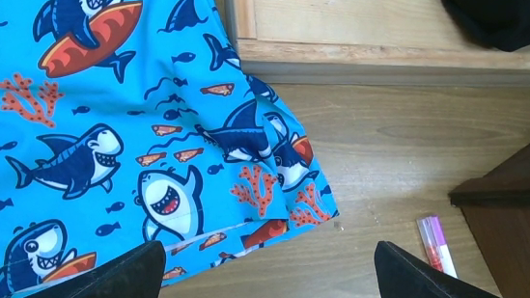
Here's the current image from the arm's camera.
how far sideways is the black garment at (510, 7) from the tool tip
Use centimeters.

Roughly 21.2 cm to the right.

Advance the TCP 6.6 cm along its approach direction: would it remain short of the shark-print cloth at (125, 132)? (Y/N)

Y

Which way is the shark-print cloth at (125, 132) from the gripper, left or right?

Left, as far as I can tell.

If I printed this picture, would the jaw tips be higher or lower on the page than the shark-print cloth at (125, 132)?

In the picture, the jaw tips appear lower than the shark-print cloth at (125, 132).

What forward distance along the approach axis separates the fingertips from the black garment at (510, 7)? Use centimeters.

Something like 27.3 cm.

